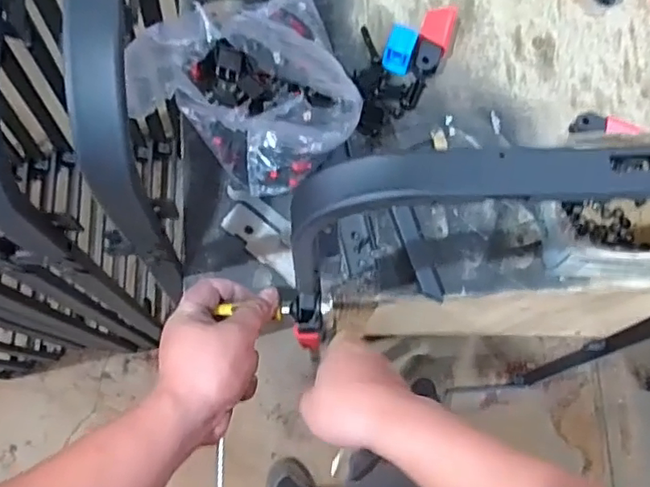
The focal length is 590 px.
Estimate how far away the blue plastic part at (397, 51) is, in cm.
67.2
